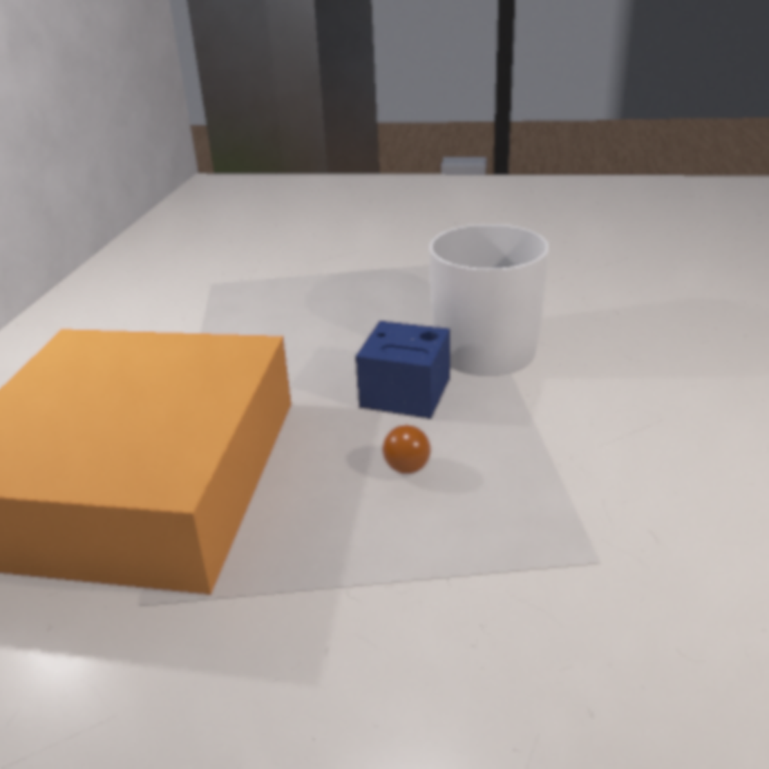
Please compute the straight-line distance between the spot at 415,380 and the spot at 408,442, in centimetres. 9
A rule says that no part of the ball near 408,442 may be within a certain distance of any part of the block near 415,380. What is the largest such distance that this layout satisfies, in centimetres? 5
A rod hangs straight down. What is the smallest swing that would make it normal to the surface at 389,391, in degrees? 90
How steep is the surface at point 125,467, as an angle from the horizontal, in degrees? 0
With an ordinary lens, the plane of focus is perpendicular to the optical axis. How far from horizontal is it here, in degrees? 57
